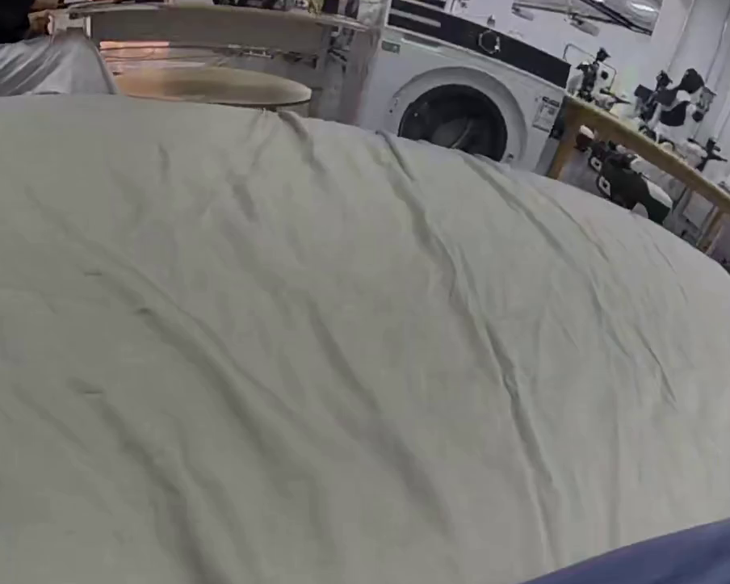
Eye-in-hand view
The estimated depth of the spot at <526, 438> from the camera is 11.4in.
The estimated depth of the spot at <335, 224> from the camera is 17.5in.
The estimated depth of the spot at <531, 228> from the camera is 24.0in.
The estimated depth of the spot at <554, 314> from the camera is 17.2in.
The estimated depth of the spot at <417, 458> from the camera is 9.7in.
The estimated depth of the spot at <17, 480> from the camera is 6.1in.
